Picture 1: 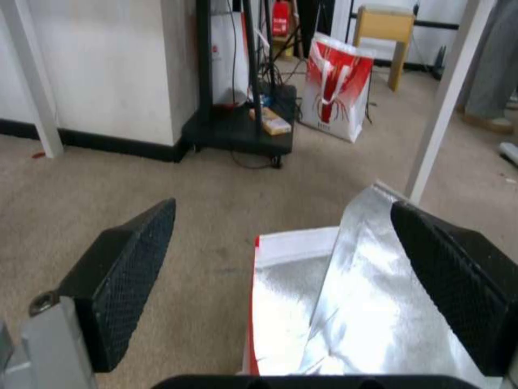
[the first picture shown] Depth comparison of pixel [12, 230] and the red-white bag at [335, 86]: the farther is the red-white bag at [335, 86].
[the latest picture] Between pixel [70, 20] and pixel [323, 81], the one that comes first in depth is pixel [70, 20].
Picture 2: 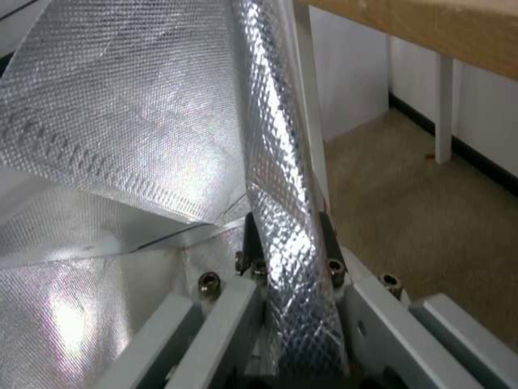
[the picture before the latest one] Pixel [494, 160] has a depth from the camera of 47.7 inches.
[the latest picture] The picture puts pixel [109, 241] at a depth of 9.0 inches.
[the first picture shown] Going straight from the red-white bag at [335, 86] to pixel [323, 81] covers 2.2 inches.
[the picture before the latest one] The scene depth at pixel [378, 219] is 12.8 inches.
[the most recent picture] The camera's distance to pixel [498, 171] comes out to 36.1 inches.
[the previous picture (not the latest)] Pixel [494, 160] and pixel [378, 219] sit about 51.4 inches from each other.
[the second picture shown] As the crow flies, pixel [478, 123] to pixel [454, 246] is 14.7 inches.
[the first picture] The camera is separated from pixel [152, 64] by 32.7 inches.
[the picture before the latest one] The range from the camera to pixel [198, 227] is 28.7 inches.
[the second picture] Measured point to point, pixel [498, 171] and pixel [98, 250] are 47.5 inches apart.
